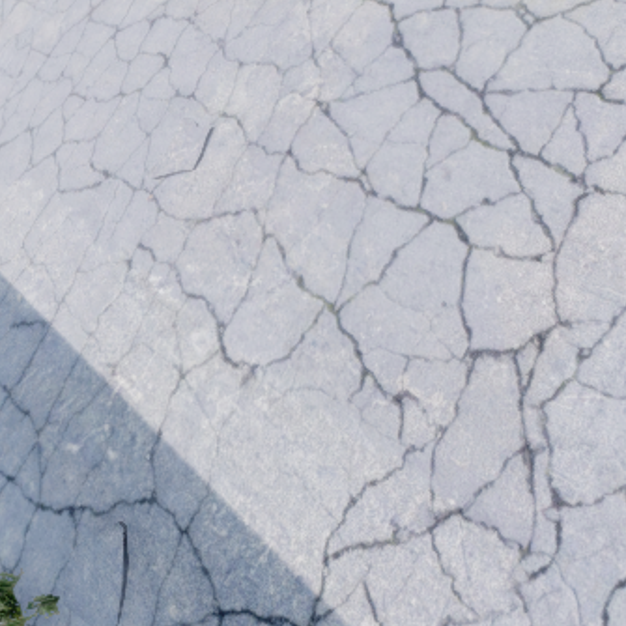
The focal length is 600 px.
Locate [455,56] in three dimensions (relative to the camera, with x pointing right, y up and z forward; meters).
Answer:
(1.16, 2.10, 4.58)

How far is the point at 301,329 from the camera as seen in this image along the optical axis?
4.64 m

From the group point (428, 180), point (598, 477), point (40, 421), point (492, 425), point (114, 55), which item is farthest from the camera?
point (114, 55)

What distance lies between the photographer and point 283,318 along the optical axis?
4.75 meters

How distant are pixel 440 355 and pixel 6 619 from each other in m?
3.96

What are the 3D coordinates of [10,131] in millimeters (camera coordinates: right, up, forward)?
(-3959, 2406, 7636)

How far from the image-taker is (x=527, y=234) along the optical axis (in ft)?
13.0

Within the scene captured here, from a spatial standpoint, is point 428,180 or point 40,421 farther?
point 40,421

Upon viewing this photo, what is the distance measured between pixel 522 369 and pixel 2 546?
4.64 m

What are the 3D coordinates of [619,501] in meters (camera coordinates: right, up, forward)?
(1.65, -0.98, 3.38)

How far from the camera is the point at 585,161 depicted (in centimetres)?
387

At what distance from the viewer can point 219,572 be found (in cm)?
447

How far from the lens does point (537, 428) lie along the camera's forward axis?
3.66 meters

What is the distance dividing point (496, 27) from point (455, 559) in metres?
3.82

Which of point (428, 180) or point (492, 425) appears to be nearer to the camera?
point (492, 425)

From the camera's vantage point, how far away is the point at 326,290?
182 inches

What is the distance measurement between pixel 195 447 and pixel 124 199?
108 inches

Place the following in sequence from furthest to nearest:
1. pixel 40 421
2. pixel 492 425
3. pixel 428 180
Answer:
pixel 40 421 → pixel 428 180 → pixel 492 425

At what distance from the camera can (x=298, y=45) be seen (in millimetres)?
5493

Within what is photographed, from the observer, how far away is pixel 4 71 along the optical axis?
324 inches

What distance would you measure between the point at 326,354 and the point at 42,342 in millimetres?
3207

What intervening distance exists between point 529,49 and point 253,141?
8.32 ft
